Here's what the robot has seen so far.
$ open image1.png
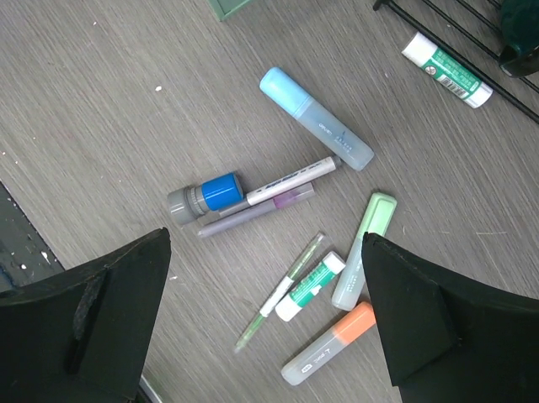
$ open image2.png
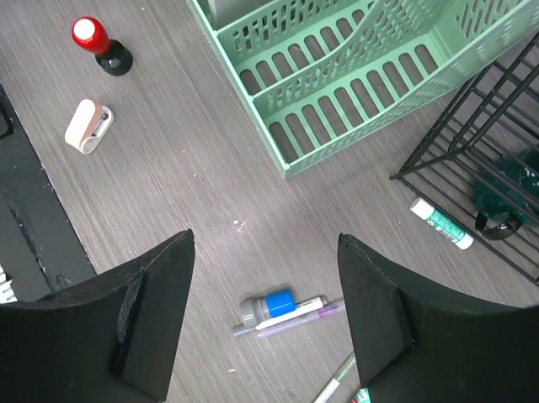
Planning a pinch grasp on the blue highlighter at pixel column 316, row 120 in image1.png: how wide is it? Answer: 2.4 centimetres
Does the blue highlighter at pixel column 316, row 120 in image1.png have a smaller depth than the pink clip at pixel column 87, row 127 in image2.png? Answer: yes
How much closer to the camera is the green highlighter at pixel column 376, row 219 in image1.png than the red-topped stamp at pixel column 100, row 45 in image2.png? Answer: 7.5 centimetres
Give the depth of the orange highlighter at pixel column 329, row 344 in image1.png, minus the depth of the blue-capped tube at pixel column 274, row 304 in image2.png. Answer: -6.2 centimetres
